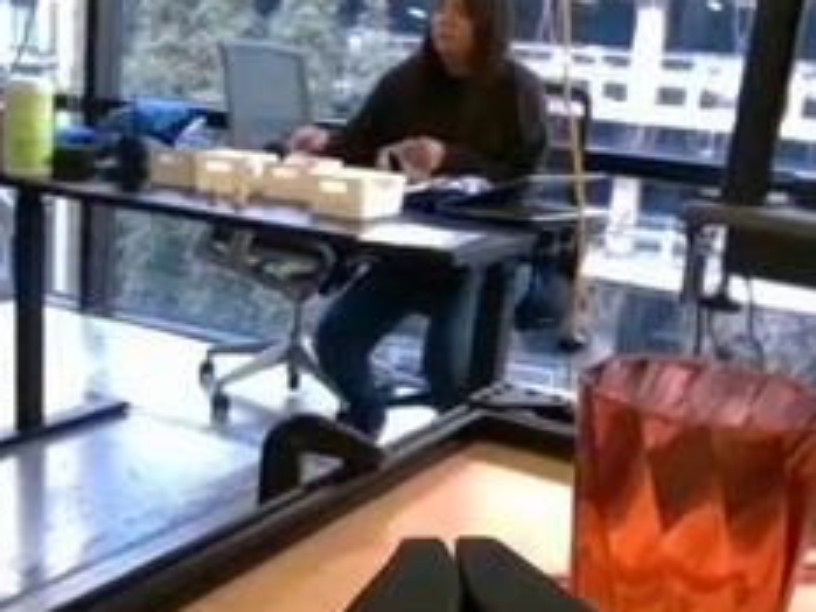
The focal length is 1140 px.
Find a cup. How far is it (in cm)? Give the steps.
Position in the image: (705, 435)
Opposite edges: (576, 483), (799, 558)
Span in pixels = sqrt((799 - 576)^2 + (558 - 483)^2) = 235 px
True span ≈ 7.8 cm
Depth = focal length * true span / span in pixels = 1140 * 7.8 / 235 = 37.8 cm
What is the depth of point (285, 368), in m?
3.797
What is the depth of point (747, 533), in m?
0.372
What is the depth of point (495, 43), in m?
2.806
